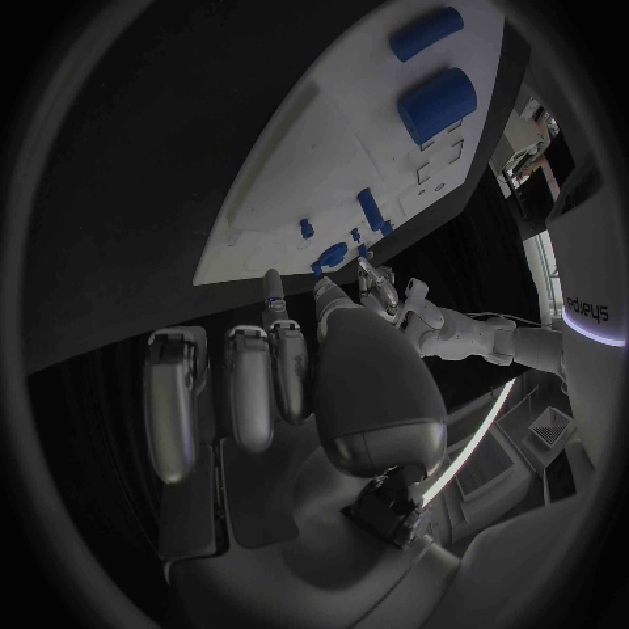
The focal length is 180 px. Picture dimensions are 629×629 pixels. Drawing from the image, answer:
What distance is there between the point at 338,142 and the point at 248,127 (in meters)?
0.063

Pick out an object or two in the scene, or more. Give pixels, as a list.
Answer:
- thick blue cylinder [437,106]

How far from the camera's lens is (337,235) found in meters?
0.283

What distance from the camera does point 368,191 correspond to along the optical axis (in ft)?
0.547

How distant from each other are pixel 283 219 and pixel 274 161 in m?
0.061

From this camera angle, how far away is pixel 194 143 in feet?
0.245

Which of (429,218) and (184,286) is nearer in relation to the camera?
(184,286)

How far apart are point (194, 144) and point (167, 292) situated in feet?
0.569

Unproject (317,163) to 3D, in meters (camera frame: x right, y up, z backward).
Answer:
(0.006, 0.091, -0.113)

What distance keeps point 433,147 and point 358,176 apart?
9.5cm

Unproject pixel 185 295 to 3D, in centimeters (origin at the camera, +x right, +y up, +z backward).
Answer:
(-18.3, 2.2, -21.9)

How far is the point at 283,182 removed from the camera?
0.383 feet

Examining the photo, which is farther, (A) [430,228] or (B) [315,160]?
(A) [430,228]

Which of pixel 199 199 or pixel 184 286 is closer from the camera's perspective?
pixel 199 199

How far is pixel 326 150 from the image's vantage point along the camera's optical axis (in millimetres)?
104

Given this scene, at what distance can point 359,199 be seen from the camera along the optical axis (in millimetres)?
173

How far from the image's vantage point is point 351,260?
462mm

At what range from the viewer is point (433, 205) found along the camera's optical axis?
1.085 ft
